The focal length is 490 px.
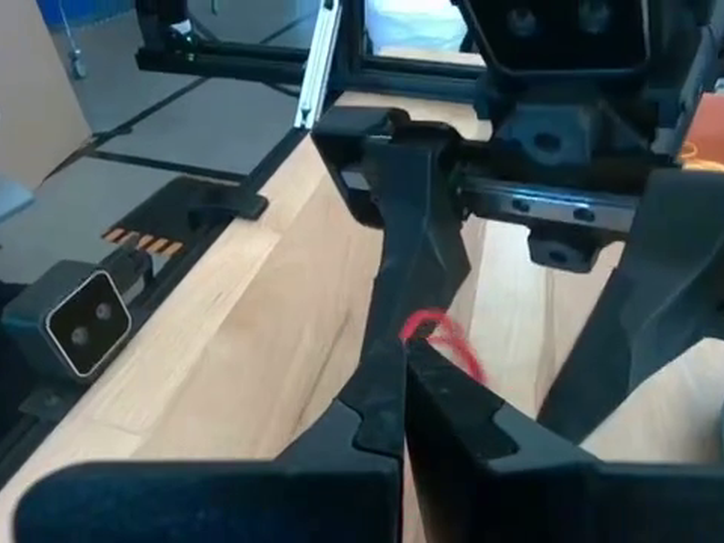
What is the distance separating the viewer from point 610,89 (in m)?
0.139

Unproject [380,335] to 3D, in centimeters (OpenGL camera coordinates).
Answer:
(0.5, -1.9, -14.2)

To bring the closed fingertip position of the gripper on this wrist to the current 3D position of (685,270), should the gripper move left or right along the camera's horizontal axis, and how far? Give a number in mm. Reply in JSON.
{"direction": "right", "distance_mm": 66}

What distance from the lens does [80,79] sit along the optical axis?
2903 mm

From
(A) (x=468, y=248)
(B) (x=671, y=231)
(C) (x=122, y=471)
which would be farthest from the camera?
(A) (x=468, y=248)

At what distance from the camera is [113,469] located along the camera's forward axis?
3.4 centimetres

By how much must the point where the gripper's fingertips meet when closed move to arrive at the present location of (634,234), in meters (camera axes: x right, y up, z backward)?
(0.057, 0.029, -0.010)

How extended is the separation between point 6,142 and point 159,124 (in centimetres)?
71.3

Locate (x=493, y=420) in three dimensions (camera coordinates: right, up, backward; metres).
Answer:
(0.019, -0.021, -0.069)

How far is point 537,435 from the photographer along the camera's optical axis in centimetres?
6.5

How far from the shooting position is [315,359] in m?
0.266

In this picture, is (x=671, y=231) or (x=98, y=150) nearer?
(x=671, y=231)

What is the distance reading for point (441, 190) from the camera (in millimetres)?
161

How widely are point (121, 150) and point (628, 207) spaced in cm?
244.3

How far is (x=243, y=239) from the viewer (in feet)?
1.145

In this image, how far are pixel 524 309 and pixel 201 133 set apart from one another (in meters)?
2.347

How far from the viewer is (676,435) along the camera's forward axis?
23.2 cm

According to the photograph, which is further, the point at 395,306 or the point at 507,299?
the point at 507,299

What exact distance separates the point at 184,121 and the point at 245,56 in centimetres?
207.1

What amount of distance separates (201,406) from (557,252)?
7.10 inches

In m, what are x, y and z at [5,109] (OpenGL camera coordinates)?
(-1.382, 0.628, -1.865)

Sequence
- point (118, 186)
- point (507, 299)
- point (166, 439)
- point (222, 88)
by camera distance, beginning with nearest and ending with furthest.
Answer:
1. point (166, 439)
2. point (507, 299)
3. point (118, 186)
4. point (222, 88)

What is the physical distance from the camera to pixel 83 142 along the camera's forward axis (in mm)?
2302

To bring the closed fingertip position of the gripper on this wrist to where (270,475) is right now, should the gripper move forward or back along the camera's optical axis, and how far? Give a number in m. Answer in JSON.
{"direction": "back", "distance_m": 0.075}

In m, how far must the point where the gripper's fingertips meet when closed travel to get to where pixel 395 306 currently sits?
0.037

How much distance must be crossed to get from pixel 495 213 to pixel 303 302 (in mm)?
159

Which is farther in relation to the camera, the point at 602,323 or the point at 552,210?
the point at 552,210
